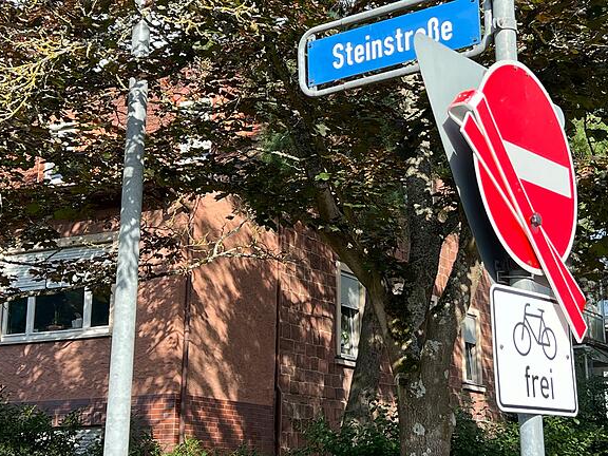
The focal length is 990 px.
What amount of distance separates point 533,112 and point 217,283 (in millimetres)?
12353

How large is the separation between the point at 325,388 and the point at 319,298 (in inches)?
65.4

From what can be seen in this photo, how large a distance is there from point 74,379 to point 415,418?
776 cm

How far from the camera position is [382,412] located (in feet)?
47.2

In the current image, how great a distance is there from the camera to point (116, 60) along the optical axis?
29.9 feet

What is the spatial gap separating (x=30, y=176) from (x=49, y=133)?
6391mm

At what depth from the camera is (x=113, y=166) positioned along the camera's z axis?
11.8 meters

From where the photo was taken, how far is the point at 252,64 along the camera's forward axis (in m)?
10.3

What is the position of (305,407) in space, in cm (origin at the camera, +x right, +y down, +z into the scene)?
(3, 315, 1739)

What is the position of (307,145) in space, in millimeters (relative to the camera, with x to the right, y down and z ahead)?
(38, -838, 10037)

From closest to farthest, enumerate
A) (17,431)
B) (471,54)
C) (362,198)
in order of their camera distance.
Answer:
1. (471,54)
2. (362,198)
3. (17,431)

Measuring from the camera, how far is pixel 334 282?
62.1 feet

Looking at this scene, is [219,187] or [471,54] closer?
[471,54]

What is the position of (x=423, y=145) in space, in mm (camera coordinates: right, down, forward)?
(1359, -940, 11215)

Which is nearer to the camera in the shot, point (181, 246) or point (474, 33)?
point (474, 33)

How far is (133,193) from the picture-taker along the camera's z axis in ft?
28.1

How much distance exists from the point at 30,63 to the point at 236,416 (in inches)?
328

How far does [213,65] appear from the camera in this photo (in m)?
10.8

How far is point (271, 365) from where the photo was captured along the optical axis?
16.9 meters

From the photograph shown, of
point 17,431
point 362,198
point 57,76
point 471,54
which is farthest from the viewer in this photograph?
point 17,431

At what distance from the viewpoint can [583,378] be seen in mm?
22945

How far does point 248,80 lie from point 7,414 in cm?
676

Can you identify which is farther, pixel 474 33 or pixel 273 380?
pixel 273 380
